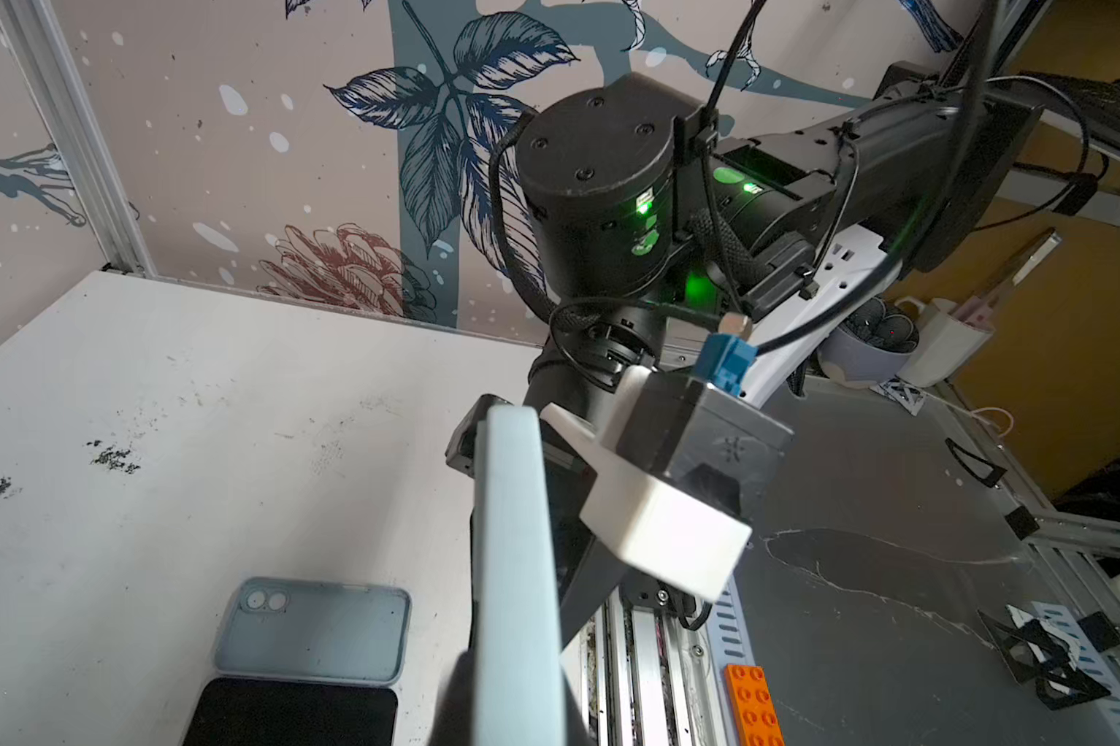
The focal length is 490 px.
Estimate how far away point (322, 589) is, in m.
0.445
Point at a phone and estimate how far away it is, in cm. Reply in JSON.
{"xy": [282, 739], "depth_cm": 36.2}
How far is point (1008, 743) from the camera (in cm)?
43.2
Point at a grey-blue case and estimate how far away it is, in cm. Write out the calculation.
Pixel: (306, 630)
Endpoints: (224, 625), (405, 638)
Size in the image = sqrt((405 - 224)^2 + (638 - 625)^2) = 181 px
Physical size: about 15.1 cm
Distance from the camera = focal length * physical size / size in the image = 490 * 15.1 / 181 = 40.9 cm
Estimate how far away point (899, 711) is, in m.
0.438
